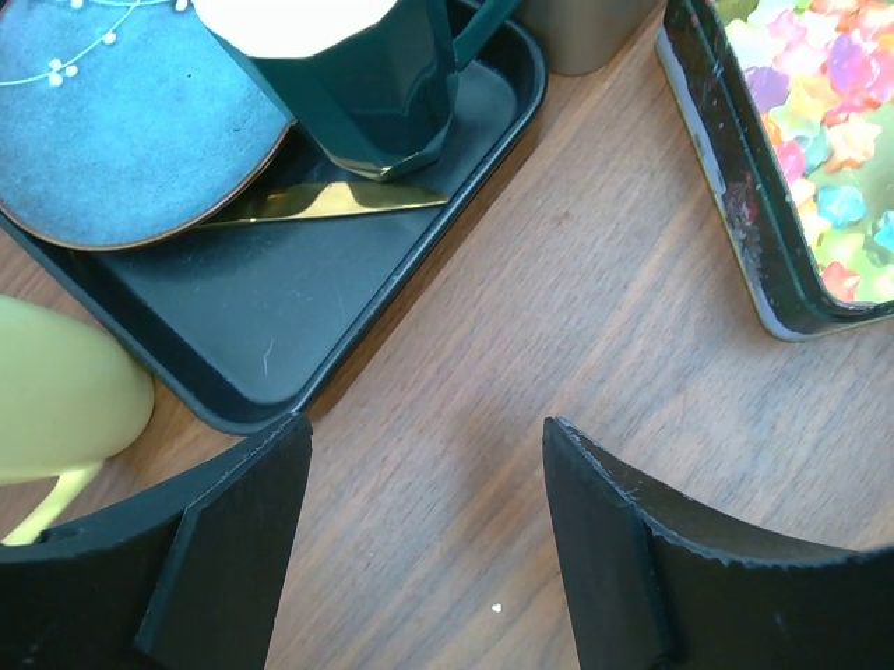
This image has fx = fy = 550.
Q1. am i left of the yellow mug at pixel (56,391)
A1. no

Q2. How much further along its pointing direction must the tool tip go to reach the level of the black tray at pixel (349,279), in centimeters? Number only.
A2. 12.6

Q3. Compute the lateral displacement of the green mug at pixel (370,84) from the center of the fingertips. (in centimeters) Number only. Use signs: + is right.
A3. -2.1

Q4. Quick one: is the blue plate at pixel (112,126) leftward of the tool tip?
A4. yes

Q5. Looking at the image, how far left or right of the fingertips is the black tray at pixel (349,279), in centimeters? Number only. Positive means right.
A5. -4.5

